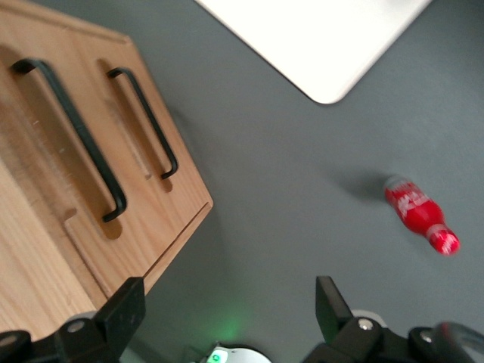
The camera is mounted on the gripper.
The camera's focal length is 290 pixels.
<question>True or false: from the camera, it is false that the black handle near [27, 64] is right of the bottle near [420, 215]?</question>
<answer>true</answer>
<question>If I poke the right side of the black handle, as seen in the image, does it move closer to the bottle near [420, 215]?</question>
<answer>no</answer>
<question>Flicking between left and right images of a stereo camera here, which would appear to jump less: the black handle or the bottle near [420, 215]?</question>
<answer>the bottle</answer>
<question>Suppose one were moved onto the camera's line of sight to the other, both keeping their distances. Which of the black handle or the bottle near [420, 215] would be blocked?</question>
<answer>the bottle</answer>
